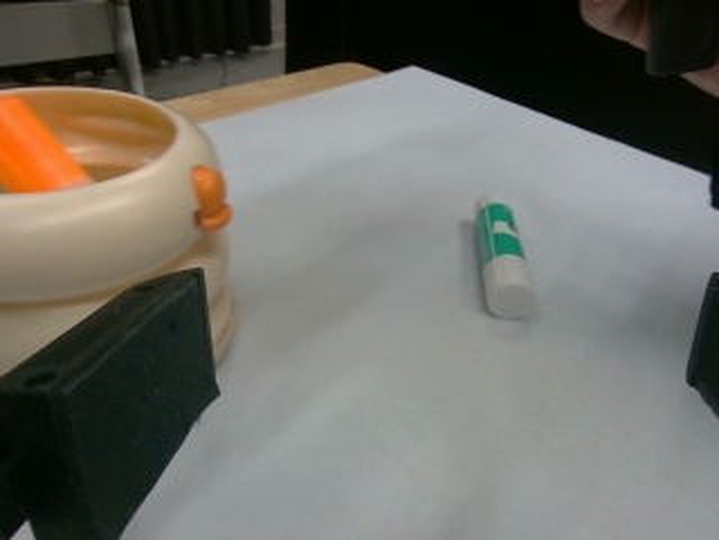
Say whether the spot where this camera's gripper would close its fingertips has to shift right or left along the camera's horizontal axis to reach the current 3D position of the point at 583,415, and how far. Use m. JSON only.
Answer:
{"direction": "right", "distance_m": 0.083}

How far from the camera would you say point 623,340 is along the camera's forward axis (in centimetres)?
25.5

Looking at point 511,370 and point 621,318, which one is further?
point 621,318

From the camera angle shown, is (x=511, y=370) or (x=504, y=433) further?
(x=511, y=370)

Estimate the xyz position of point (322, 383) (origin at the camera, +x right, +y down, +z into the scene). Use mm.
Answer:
(-16, 50, 220)

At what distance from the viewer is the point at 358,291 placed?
269 mm

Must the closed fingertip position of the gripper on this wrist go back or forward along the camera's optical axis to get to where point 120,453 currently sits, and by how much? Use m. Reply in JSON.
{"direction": "back", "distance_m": 0.044}

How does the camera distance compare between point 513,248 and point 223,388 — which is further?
point 513,248

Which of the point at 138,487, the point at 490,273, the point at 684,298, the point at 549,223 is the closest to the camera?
the point at 138,487

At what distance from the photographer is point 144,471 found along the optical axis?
74mm

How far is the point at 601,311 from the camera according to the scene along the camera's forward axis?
10.74 inches

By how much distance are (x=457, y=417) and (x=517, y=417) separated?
2.8 centimetres

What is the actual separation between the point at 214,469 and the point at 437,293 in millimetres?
144

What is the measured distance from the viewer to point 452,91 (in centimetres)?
54.3

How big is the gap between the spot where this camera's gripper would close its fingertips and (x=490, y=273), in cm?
15.8

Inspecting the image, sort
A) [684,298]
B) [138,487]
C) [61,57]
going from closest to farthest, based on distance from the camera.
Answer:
[138,487] → [684,298] → [61,57]

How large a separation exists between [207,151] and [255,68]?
237.3 cm

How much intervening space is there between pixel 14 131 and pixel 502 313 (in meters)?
0.225

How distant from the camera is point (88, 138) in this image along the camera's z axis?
8.24 inches

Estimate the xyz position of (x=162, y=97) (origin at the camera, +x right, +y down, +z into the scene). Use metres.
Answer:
(-0.756, -0.668, 1.965)

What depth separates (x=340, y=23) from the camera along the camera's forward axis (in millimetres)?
1390

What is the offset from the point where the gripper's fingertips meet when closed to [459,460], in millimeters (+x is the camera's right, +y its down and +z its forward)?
(21, 69, 83)

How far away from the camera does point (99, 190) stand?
144 mm

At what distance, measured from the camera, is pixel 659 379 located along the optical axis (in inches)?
9.28

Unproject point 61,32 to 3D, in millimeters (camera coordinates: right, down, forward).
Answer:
(-847, -680, 1475)

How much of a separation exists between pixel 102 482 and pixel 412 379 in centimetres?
17.1

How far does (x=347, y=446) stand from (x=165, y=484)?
0.067 m
